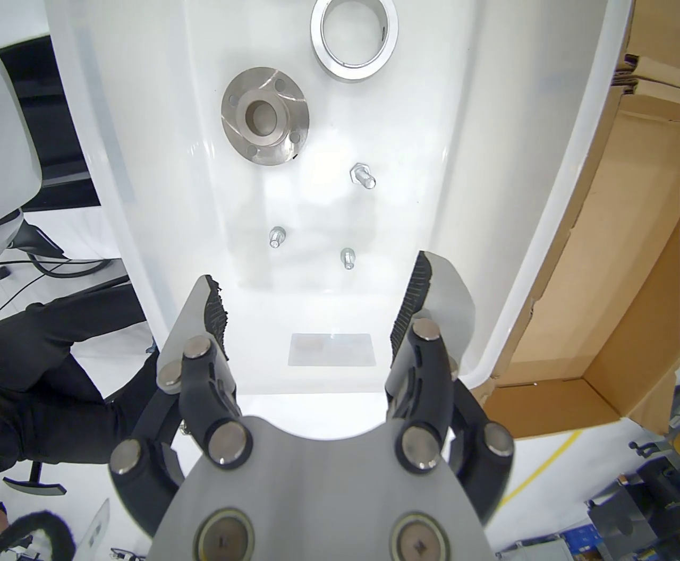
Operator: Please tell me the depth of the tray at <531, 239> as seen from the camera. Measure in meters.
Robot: 0.114 m
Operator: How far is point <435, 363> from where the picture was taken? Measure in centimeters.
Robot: 7.6 cm
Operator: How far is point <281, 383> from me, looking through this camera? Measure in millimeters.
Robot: 162 mm
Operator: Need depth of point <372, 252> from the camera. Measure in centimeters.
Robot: 21.8 cm
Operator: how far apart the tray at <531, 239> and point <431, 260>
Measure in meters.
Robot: 0.052 m
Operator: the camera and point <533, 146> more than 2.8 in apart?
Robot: yes
